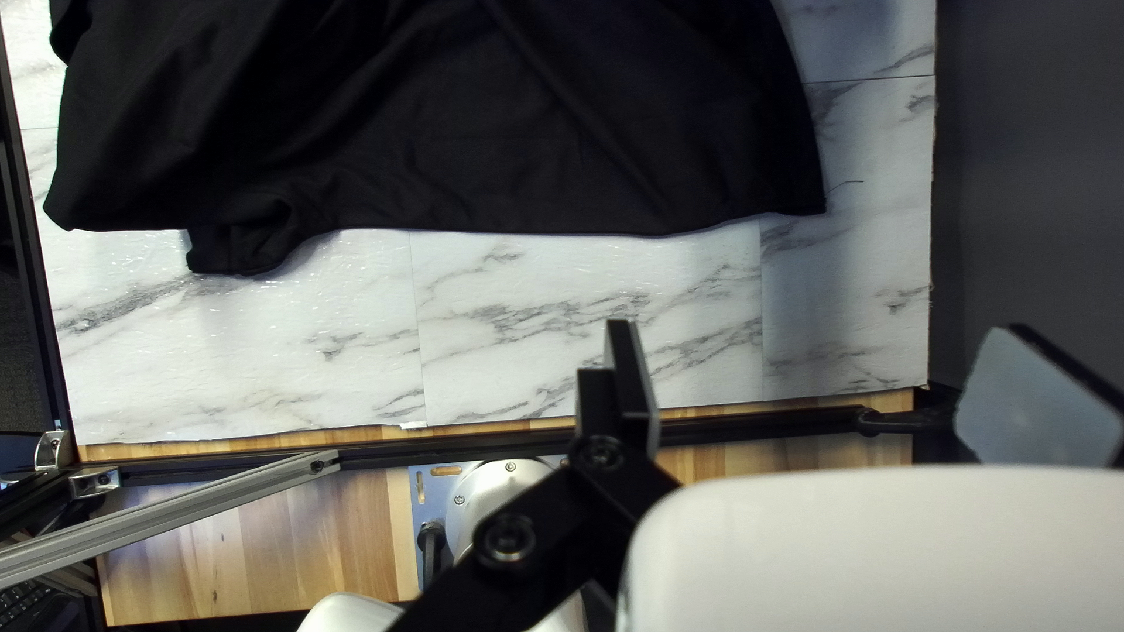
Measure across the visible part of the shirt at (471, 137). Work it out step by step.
Actual size ≈ 60.9 cm
Endpoints: (58, 137), (814, 137)
Size in pixels = 814 - 58 = 756 px
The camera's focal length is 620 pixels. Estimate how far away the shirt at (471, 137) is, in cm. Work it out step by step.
Distance from the camera = focal length · actual size / size in pixels = 620 · 60.9 / 756 = 49.9 cm
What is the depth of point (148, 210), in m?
0.489
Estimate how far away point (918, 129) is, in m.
0.539
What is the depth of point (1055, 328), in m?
0.484
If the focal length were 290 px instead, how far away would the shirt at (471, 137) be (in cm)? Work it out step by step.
Distance from the camera = focal length · actual size / size in pixels = 290 · 60.9 / 756 = 23.4 cm
